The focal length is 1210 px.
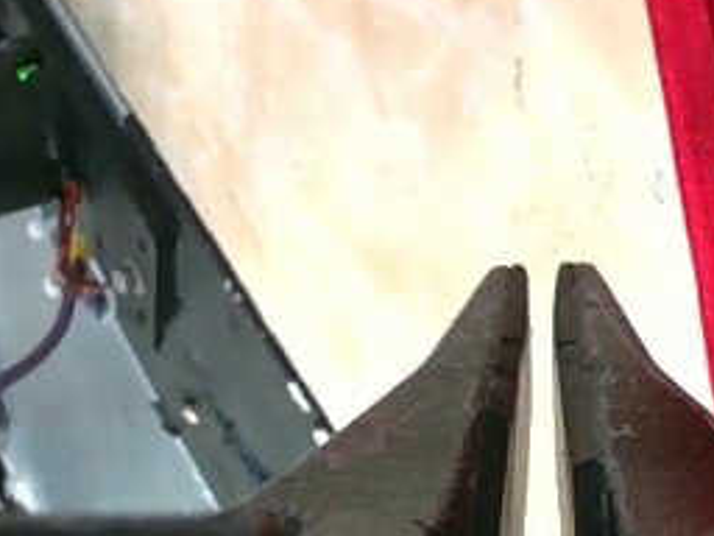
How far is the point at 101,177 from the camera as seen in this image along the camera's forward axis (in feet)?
1.52

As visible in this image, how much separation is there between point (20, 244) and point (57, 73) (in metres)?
0.21

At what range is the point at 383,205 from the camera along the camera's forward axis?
28.9 cm

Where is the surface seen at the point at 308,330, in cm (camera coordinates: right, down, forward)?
(-1.3, 1.7, 36.1)

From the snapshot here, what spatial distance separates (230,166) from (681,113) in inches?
8.39

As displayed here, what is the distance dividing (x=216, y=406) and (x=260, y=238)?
0.10m

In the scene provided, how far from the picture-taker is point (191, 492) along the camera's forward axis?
52.1 centimetres

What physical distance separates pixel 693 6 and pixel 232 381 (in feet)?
0.94

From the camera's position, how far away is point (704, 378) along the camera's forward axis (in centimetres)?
20.0

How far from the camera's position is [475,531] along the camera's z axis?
7.9cm

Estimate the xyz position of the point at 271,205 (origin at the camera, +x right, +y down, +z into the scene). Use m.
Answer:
(-0.023, -0.019, 0.355)

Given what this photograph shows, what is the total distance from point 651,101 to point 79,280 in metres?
0.38

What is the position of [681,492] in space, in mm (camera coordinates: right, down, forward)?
(22, 15, 80)

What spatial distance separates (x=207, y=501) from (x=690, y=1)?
14.61 inches

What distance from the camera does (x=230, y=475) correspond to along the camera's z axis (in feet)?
1.51

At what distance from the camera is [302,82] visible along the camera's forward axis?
1.003ft

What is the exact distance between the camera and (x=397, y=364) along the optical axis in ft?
1.03

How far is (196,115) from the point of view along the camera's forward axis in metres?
0.39
